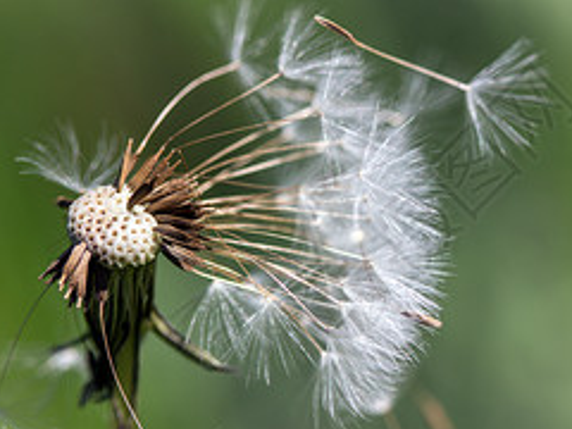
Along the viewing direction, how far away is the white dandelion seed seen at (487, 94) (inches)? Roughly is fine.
5 inches
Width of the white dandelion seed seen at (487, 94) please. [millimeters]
8 millimeters
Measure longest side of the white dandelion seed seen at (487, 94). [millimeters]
18 millimeters
